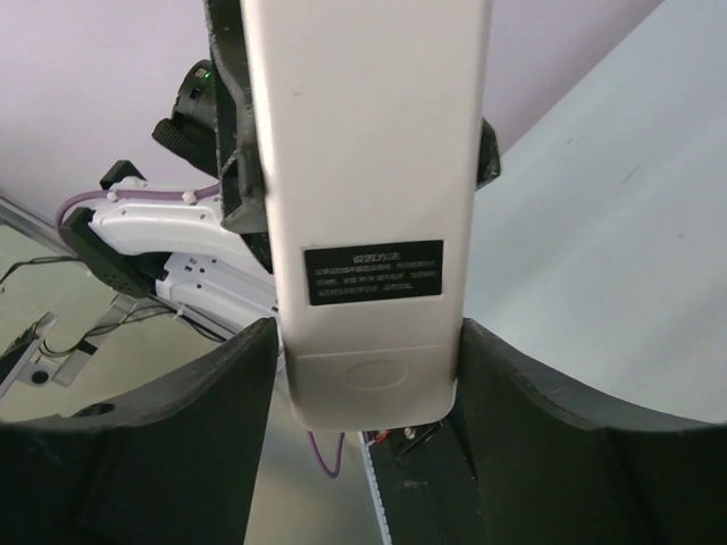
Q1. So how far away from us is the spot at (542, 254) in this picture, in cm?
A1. Approximately 55.9 centimetres.

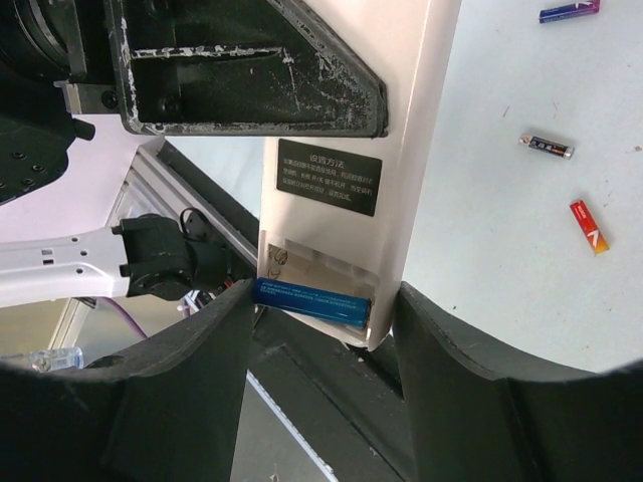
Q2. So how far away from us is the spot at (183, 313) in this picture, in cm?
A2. Approximately 58.4 centimetres.

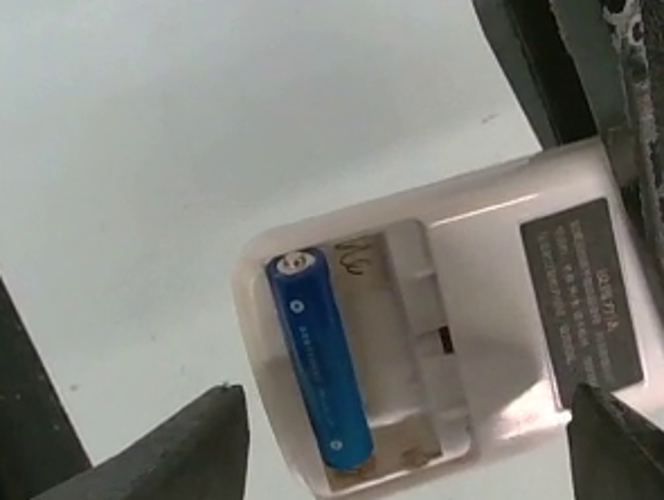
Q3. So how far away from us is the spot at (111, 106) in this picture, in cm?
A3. Approximately 38.7 centimetres.

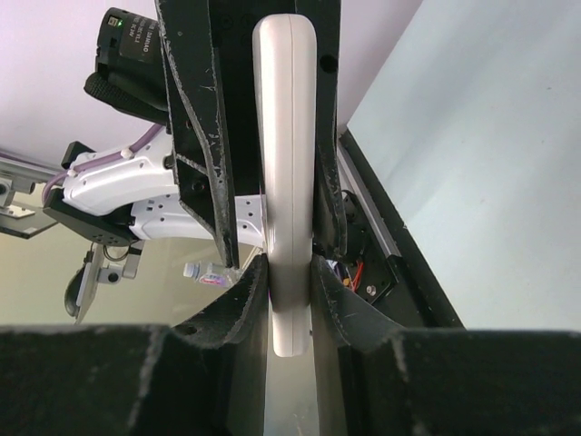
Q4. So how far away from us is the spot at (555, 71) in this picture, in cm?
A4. Approximately 34.2 centimetres.

